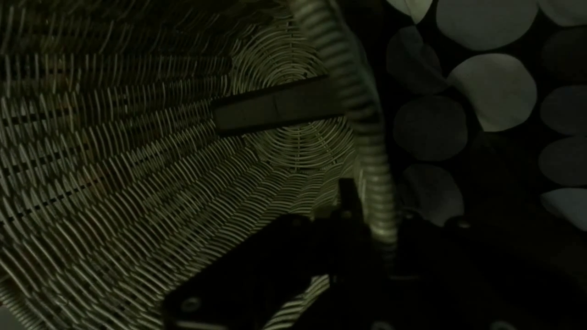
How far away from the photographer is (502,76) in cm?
33.7

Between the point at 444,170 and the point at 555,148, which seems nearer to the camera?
the point at 555,148

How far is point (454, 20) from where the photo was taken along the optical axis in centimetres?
34.4

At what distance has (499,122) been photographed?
351 millimetres

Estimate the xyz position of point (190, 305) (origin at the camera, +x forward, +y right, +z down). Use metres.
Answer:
(0.083, -0.026, 0.034)

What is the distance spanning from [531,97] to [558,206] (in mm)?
118

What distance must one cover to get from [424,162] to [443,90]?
85mm

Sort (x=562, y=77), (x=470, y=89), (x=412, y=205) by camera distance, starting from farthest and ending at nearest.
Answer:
1. (x=412, y=205)
2. (x=470, y=89)
3. (x=562, y=77)

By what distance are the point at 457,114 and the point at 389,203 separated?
307 millimetres

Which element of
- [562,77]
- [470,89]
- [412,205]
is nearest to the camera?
[562,77]

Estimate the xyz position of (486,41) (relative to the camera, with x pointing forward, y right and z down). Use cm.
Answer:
(33.5, 19.0, -12.4)

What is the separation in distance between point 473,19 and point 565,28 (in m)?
0.076

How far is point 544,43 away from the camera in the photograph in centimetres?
31.0

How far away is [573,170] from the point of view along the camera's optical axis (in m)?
0.331

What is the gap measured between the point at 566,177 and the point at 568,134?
44 mm

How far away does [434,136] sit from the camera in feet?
1.268

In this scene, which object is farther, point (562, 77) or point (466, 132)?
point (466, 132)

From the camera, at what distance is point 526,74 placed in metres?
0.325

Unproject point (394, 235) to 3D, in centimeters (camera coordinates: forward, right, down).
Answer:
(11.3, 3.3, 2.3)

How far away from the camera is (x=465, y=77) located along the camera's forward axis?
355 mm

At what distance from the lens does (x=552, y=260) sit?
102 mm
